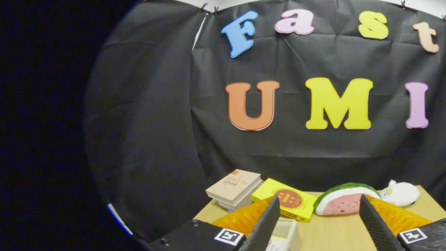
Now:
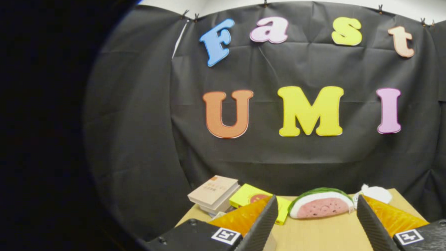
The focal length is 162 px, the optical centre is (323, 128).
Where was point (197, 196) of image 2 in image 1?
[216, 191]
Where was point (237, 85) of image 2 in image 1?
[262, 76]
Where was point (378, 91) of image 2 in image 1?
[406, 85]
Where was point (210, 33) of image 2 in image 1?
[232, 25]
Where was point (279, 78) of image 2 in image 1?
[307, 69]
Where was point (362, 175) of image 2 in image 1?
[390, 171]
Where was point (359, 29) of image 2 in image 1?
[385, 23]
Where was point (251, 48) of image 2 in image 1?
[276, 39]
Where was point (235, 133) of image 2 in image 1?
[259, 125]
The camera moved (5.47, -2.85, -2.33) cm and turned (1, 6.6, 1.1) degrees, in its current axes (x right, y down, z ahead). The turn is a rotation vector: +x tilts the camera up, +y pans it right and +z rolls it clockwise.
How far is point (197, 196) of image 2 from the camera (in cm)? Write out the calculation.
Same point in image 1: (216, 191)
Lens distortion: too large to triangulate
Depth ≈ 49.5 cm
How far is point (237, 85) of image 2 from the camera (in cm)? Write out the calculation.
Same point in image 1: (262, 76)
Lens distortion: too large to triangulate
Depth ≈ 79.9 cm
